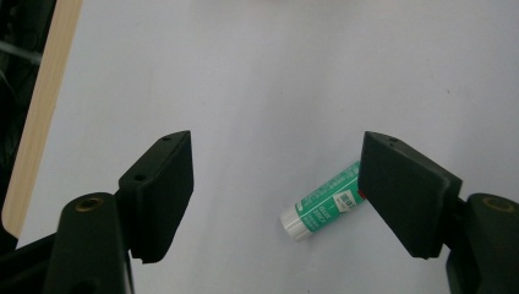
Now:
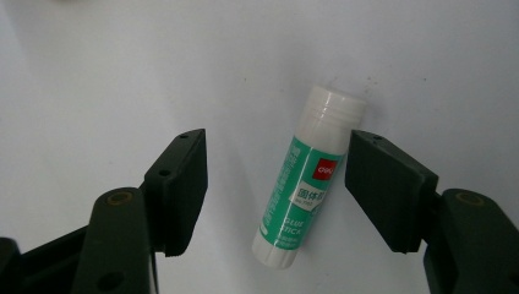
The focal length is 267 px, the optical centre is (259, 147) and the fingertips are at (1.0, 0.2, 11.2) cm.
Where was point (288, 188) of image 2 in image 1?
[335, 188]
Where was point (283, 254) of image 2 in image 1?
[303, 229]
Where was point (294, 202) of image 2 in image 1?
[334, 199]
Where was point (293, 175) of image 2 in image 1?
[342, 182]
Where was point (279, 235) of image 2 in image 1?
[307, 213]
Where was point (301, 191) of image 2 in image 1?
[344, 196]
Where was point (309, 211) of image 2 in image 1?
[339, 210]
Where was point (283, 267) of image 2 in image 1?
[296, 239]
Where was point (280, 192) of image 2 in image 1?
[328, 189]
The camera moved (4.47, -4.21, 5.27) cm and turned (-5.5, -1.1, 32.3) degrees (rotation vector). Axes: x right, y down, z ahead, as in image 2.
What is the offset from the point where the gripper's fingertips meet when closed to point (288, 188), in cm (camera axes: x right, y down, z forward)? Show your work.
Match in image 1: (335, 188)
Lens distortion: small
Corrected for the turn = (335, 188) rotated by (5.5, 1.1, -32.3) degrees = (343, 115)
Shift in y = 115 - 188 = -73 px
Pixels from centre = 115 - 147 = -32 px
Depth = (focal length · move down - pixels from centre · move ahead) / shift = (267 · (-4.21) - (-32) · 5.27) / (-73) = (-1124.07 - (-168.64)) / (-73) = -955.43 / (-73) = 13.1 cm
Right of the camera = (x - centre x) · depth / focal length = (288 - 259) · 13.1 / 267 = 1.4 cm
Down from the camera = (y - centre y) · depth / focal length = (188 - 147) · 13.1 / 267 = 2.0 cm
Offset = (right, down, depth) - fingertips = (1.4, 2.0, 13.1) - (1.0, 0.2, 11.2) = (0.4, 1.8, 1.9) cm
Between the fingers? no
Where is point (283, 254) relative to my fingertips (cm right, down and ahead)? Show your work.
Match in image 1: (303, 229)
Lens distortion: small
Corrected for the turn = (303, 229) rotated by (5.5, 1.1, -32.3) degrees = (337, 167)
Shift in y = 167 - 254 = -87 px
Pixels from centre = 167 - 147 = 20 px
Depth = (focal length · move down - pixels from centre · move ahead) / shift = (267 · (-4.21) - 20 · 5.27) / (-87) = (-1124.07 - 105.4) / (-87) = -1229.47 / (-87) = 14.1 cm
Right of the camera = (x - centre x) · depth / focal length = (283 - 259) · 14.1 / 267 = 1.3 cm
Down from the camera = (y - centre y) · depth / focal length = (254 - 147) · 14.1 / 267 = 5.7 cm
Offset = (right, down, depth) - fingertips = (1.3, 5.7, 14.1) - (1.0, 0.2, 11.2) = (0.3, 5.5, 2.9) cm
Between the fingers? no
